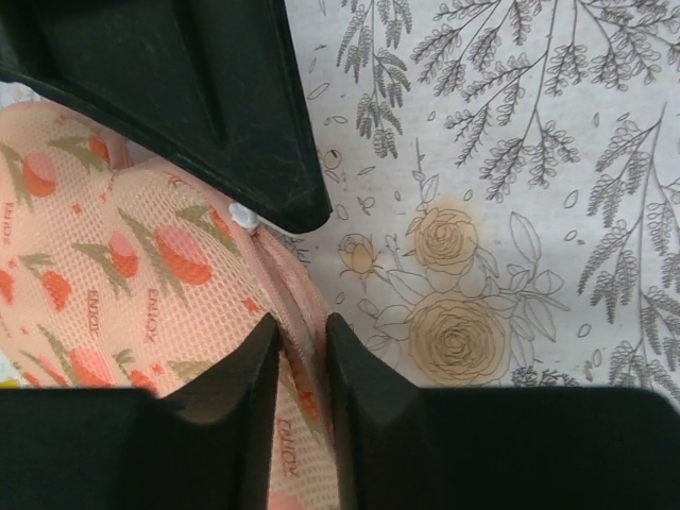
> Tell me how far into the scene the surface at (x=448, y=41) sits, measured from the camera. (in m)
Around 0.193 m.
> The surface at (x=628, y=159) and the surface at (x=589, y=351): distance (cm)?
It's about 6.9 cm.
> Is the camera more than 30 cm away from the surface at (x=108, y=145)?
nope
